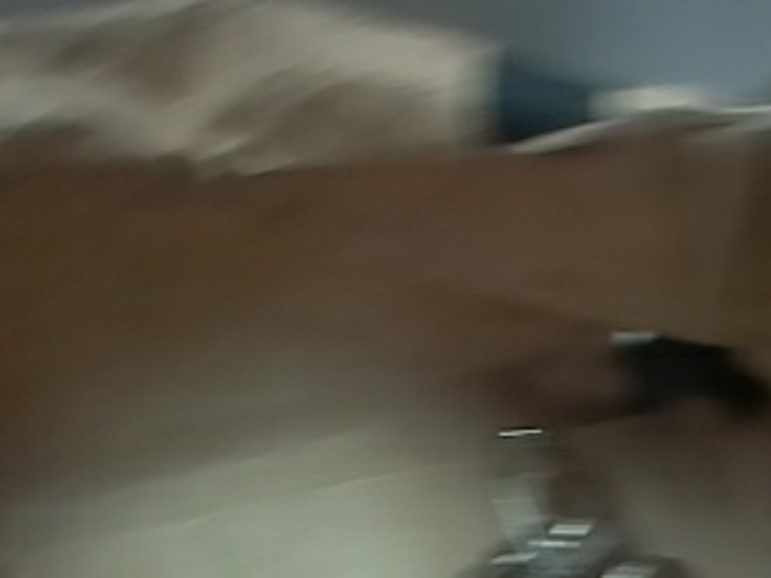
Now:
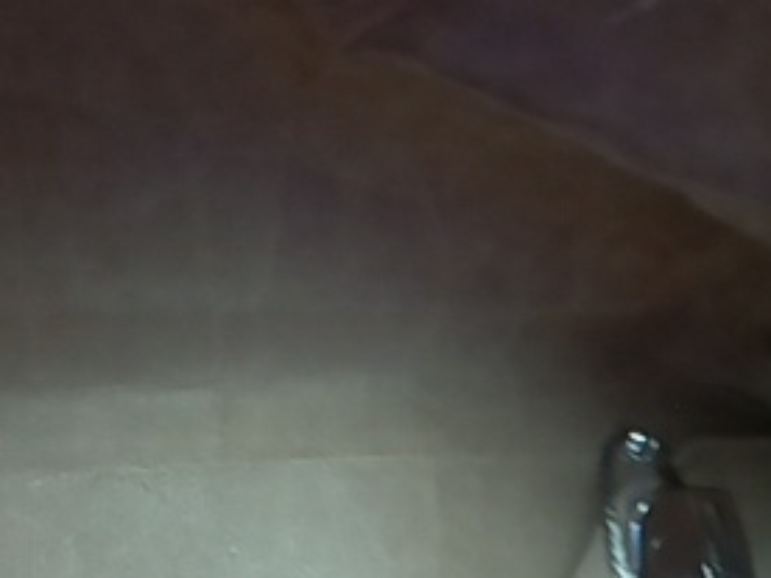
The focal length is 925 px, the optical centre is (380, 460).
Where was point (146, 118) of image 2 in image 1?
[210, 307]
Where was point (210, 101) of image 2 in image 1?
[245, 291]
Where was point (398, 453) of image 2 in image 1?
[390, 472]
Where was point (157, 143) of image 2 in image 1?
[218, 319]
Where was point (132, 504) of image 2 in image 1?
[238, 529]
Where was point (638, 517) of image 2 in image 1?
[544, 482]
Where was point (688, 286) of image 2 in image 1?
[551, 335]
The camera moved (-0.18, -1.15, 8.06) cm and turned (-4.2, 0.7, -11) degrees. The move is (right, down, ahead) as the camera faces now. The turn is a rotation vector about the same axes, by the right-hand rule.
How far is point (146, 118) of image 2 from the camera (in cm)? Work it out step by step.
In image 1: (210, 307)
Lens distortion: small
Without the rotation = (210, 307) rotated by (4.2, -0.7, 11) degrees = (235, 205)
Shift in x = 235 − 146 = 89 px
Pixels from centre = 235 − 380 = -145 px
Depth = (focal length × move right − pixels from centre × move ahead) ÷ shift = (925 × (-0.18) − (-145) × 8.06) ÷ 89 = (-166.5 − (-1168.7)) ÷ 89 = 1002.2 ÷ 89 = 11.3 cm
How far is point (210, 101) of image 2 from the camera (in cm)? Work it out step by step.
In image 1: (245, 291)
Lens distortion: small
Without the rotation = (245, 291) rotated by (4.2, -0.7, 11) degrees = (273, 196)
Shift in y = 196 − 101 = 95 px
Pixels from centre = 196 − 460 = -264 px
Depth = (focal length × move down − pixels from centre × move ahead) ÷ shift = (925 × (-1.15) − (-264) × 8.06) ÷ 95 = (-1063.75 − (-2127.84)) ÷ 95 = 1064.09 ÷ 95 = 11.2 cm
